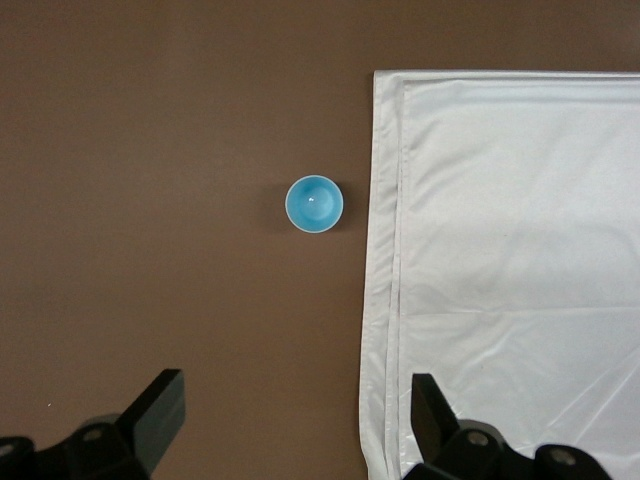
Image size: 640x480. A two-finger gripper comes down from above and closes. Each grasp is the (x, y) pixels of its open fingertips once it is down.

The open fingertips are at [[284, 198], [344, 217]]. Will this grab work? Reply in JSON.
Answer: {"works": true}

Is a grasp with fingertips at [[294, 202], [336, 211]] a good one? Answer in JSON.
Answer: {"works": false, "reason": "too_narrow"}

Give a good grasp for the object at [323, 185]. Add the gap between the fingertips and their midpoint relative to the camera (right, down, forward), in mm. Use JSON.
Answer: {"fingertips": [[290, 187], [341, 221]], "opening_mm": 87, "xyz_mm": [-10, -56, 550]}

